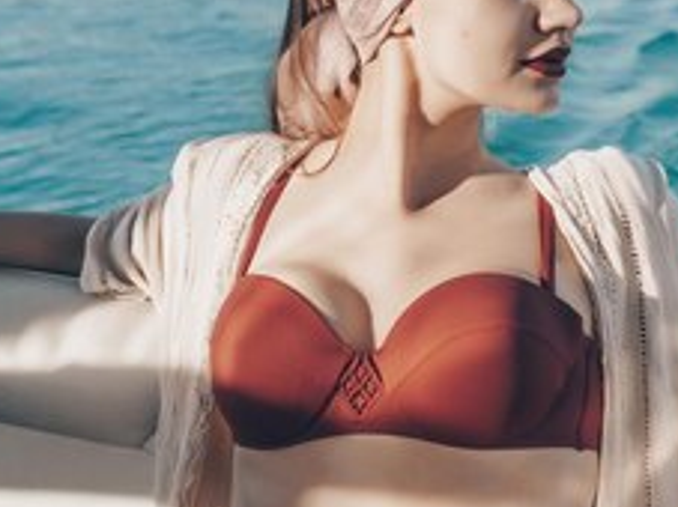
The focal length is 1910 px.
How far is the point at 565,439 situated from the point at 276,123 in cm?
45

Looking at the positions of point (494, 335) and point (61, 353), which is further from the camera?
point (61, 353)

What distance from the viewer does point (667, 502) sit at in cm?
157

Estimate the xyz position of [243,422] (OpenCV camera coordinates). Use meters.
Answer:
(-0.08, 0.14, 1.62)

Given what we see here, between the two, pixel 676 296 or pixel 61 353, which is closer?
pixel 676 296

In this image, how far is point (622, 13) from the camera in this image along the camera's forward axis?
9.97 metres

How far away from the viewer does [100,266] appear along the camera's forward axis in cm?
187

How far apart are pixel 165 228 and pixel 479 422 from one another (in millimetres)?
405

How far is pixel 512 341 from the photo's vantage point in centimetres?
155

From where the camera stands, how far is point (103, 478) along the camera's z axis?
6.36ft

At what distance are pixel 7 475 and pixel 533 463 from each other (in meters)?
0.63

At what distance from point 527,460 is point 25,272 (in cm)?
62

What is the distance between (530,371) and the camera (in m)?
1.55

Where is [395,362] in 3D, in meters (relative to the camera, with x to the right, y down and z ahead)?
(0.05, 0.09, 1.57)

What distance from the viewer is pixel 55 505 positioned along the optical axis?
196 centimetres

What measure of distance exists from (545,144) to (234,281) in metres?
5.44

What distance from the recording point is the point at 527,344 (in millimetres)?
1553

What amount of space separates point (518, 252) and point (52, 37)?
353 inches

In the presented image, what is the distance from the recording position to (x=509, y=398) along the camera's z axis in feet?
5.08

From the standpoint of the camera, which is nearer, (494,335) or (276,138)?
(494,335)

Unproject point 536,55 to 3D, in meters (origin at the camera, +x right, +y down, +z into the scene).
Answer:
(0.17, -0.17, 1.62)
